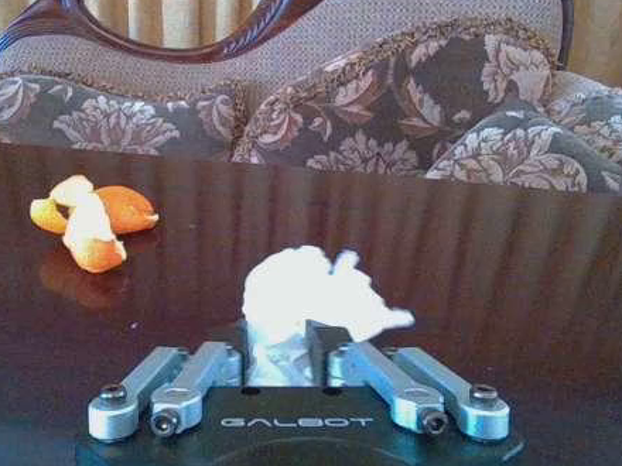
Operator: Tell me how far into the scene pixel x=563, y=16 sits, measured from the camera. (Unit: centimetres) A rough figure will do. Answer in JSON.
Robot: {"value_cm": 150}
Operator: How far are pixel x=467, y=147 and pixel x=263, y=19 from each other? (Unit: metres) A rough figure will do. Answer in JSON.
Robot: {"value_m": 0.78}
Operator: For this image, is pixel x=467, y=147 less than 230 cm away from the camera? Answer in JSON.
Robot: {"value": true}
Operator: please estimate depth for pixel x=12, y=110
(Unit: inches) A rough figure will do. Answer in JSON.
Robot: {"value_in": 52}
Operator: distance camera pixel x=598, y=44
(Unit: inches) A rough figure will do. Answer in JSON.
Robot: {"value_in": 81}
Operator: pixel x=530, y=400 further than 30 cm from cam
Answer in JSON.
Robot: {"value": false}
